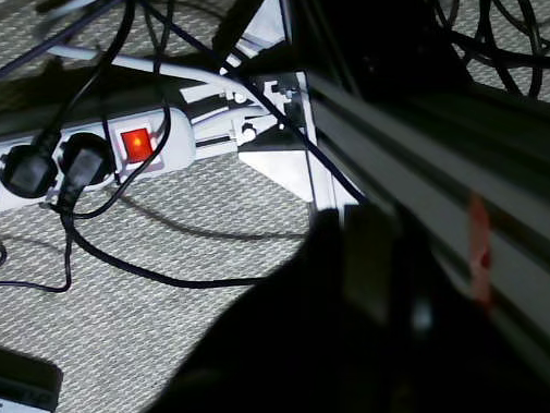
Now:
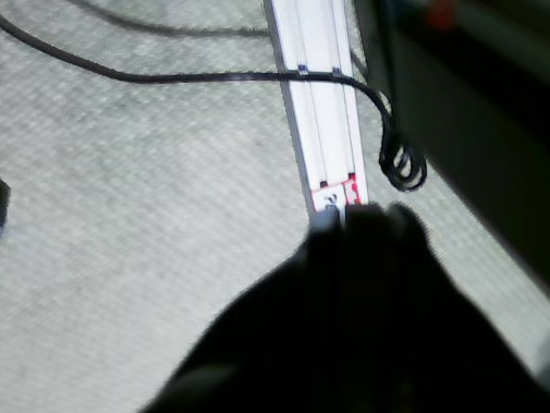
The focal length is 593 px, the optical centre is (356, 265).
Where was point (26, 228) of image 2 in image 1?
[73, 411]
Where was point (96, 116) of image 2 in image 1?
[150, 308]
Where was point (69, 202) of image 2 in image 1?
[116, 386]
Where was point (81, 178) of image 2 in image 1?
[130, 364]
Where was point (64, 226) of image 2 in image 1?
[109, 409]
